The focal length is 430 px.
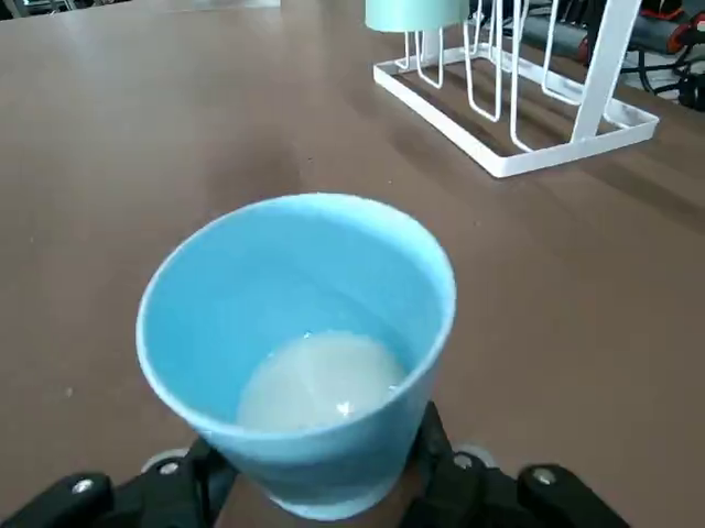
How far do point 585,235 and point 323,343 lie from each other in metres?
0.163

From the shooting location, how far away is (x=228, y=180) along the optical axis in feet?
1.018

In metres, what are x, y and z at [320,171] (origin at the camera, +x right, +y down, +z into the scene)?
(-0.025, -0.069, 0.309)

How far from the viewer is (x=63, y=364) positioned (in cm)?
19.5

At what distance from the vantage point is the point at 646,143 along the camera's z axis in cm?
30.1

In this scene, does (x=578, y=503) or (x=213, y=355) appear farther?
(x=213, y=355)

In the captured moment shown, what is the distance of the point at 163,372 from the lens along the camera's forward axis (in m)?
0.094

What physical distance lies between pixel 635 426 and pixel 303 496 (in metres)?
0.122

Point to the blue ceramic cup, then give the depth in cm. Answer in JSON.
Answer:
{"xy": [321, 441], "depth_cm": 8.0}

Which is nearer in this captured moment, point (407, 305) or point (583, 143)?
point (407, 305)

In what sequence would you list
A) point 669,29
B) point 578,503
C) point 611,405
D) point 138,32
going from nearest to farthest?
point 578,503 < point 611,405 < point 669,29 < point 138,32

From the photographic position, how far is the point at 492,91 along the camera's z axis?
38.2 centimetres

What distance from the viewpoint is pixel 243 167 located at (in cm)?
32.3

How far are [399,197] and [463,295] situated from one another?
3.64 inches

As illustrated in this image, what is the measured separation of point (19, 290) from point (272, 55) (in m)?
0.419

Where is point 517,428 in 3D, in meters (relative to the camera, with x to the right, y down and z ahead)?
(0.060, 0.060, 0.156)

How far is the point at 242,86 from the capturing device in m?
0.461

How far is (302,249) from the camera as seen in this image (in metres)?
0.137
